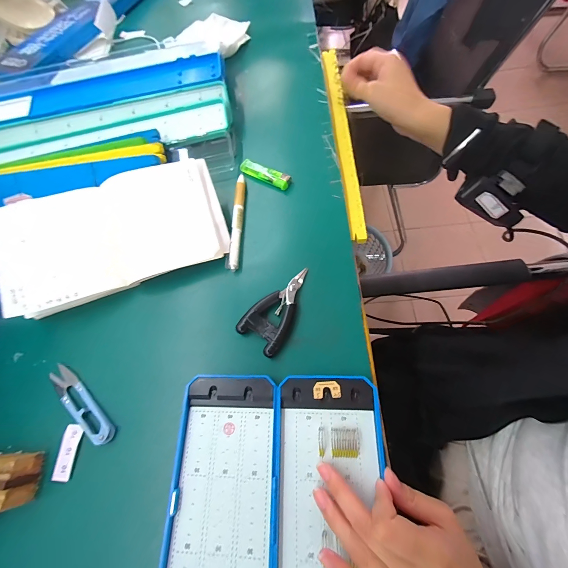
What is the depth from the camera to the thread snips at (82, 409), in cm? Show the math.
Opposite edges: (57, 365), (112, 440)
Actual span across the line of sight: about 9.2 cm
Apparent span = sqrt((112 - 57)^2 + (440 - 365)^2) = 93 px
Focal length: about 280 px
Depth = focal length * actual span / apparent span = 280 * 9.2 / 93 = 27.7 cm
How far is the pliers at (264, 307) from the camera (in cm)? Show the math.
Opposite edges: (308, 268), (253, 332)
Actual span across the line of sight: about 8.8 cm
Apparent span = sqrt((308 - 253)^2 + (332 - 268)^2) = 84 px
Depth = focal length * actual span / apparent span = 280 * 8.8 / 84 = 29.3 cm
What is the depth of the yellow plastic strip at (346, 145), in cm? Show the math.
Opposite edges: (327, 51), (360, 243)
Actual span across the line of sight: about 26.6 cm
Apparent span = sqrt((360 - 327)^2 + (243 - 51)^2) = 195 px
Depth = focal length * actual span / apparent span = 280 * 26.6 / 195 = 38.2 cm
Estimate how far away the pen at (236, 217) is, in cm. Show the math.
Opposite edges: (242, 174), (232, 271)
Actual span across the line of sight: about 12.0 cm
Apparent span = sqrt((242 - 232)^2 + (271 - 174)^2) = 98 px
Depth = focal length * actual span / apparent span = 280 * 12.0 / 98 = 34.3 cm
